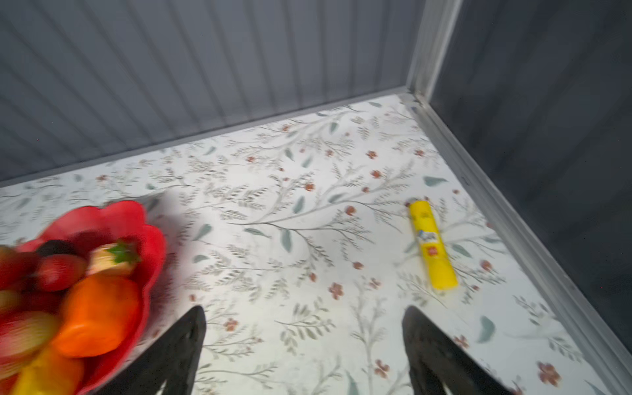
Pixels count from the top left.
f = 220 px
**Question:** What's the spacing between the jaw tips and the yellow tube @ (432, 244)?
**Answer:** approx 214 millimeters

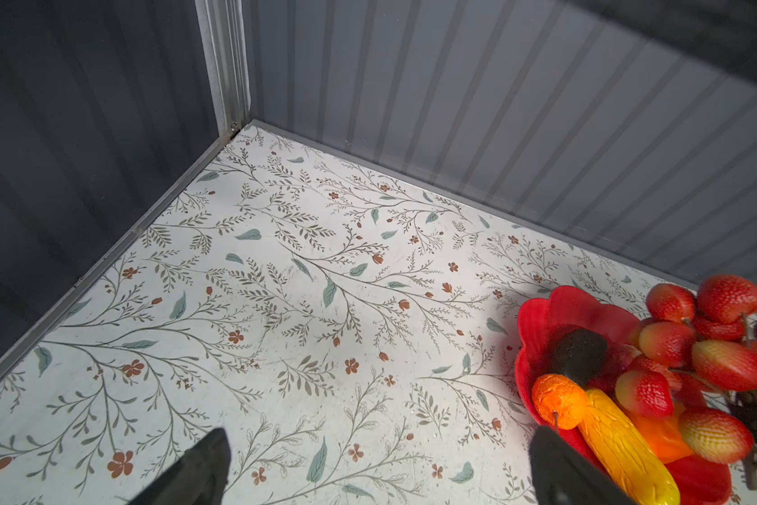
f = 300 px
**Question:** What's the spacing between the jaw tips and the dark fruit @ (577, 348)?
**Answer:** approx 360 millimeters

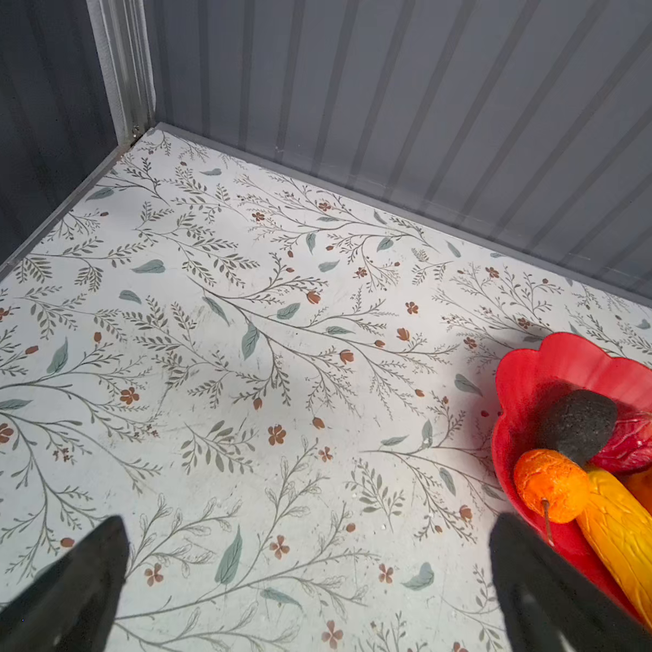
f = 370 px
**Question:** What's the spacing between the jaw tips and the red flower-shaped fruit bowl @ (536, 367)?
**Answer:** approx 355 millimeters

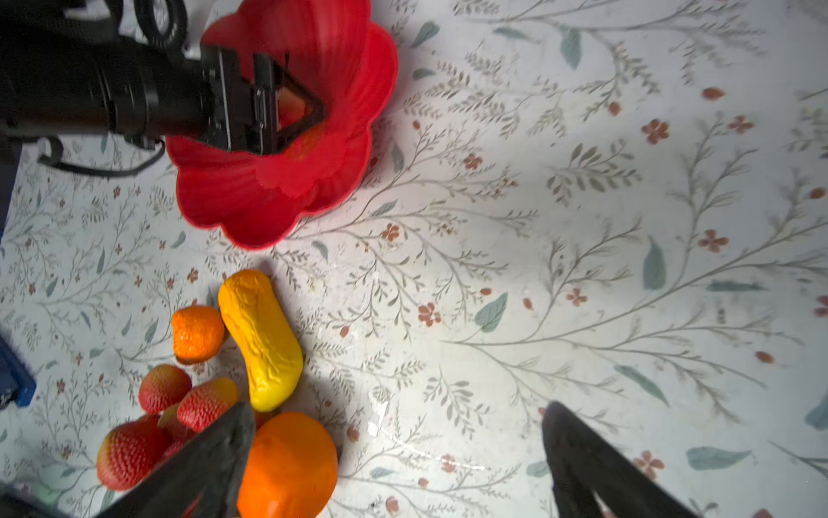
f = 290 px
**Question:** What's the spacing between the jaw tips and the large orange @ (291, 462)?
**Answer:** approx 155 millimeters

